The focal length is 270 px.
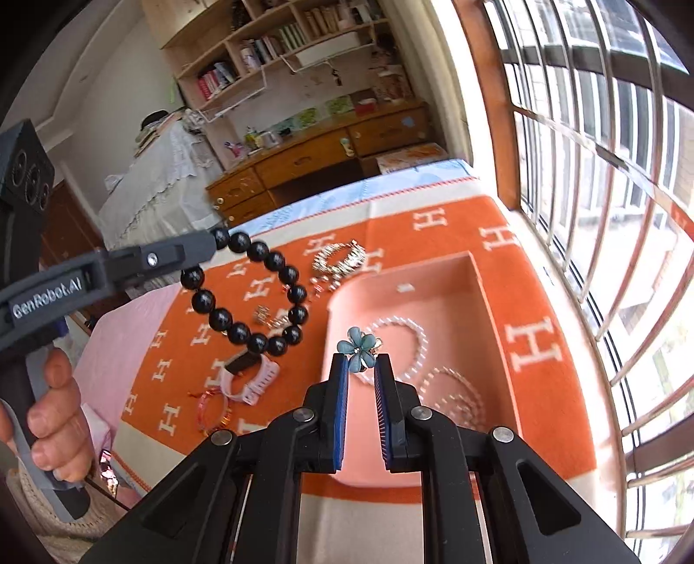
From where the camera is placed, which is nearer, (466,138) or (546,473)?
(546,473)

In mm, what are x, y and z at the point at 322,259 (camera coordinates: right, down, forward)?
(-50, -55, 366)

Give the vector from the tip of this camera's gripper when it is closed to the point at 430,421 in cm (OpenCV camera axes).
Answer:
(2.1, 0.2, -5.5)

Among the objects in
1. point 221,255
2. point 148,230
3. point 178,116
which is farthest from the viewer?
point 148,230

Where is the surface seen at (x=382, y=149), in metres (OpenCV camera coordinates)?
(0.102, -0.648, 1.019)

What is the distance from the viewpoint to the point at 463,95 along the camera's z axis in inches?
17.95

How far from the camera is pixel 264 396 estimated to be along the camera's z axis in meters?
0.255

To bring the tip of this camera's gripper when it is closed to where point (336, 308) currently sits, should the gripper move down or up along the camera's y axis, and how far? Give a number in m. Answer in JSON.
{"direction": "up", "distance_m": 0.028}

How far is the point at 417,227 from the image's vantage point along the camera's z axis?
355mm

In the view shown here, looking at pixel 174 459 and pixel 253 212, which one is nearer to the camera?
pixel 174 459

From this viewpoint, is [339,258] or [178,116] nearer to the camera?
[339,258]

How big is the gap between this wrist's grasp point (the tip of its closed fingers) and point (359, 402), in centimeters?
10.0

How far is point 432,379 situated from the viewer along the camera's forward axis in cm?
20.6

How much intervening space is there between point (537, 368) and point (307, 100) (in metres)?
1.751

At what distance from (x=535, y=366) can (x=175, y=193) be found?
1.722 m

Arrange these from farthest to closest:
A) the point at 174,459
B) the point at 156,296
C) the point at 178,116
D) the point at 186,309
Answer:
the point at 178,116, the point at 156,296, the point at 186,309, the point at 174,459

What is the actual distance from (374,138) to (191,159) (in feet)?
3.548

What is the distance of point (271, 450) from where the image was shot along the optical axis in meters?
0.061

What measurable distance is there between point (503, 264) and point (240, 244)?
10.05 inches

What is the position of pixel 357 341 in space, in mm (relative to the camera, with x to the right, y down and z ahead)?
(-1, 21, 130)

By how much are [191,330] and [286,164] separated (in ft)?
3.257

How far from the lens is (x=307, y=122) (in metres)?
1.393

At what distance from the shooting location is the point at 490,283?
0.249 metres

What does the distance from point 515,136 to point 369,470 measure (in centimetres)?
96.0

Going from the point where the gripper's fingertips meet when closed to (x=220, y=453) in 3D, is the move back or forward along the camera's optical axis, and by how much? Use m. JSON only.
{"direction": "back", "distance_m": 0.070}

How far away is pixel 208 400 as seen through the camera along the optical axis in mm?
276

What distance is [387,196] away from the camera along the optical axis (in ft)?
1.480
